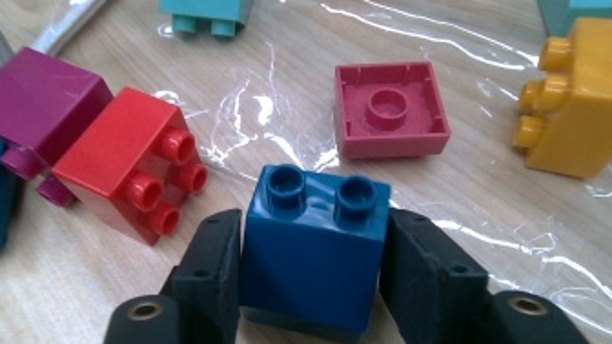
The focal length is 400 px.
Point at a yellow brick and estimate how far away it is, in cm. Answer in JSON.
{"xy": [594, 101], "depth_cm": 9.8}
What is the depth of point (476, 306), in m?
0.067
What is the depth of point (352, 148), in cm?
12.1
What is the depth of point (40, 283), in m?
0.118
